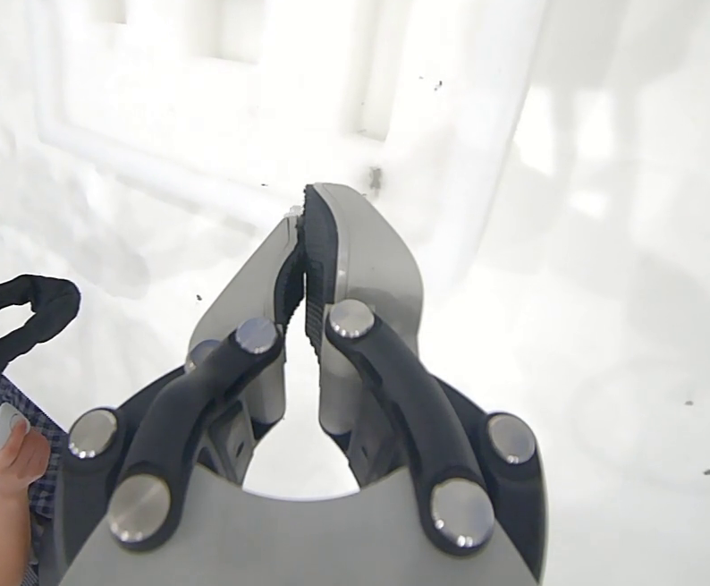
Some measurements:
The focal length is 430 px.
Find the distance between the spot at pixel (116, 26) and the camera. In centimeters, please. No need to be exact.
That's 21 centimeters.
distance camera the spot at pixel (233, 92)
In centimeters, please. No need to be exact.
Close to 20 centimeters.
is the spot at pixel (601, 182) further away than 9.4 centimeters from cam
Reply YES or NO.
YES.
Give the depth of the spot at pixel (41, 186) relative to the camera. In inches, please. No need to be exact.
That's 14 inches.
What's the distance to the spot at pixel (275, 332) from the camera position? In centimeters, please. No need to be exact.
Approximately 8 centimeters.
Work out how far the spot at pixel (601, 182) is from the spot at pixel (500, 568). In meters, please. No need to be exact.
Roughly 0.17 meters in a straight line.
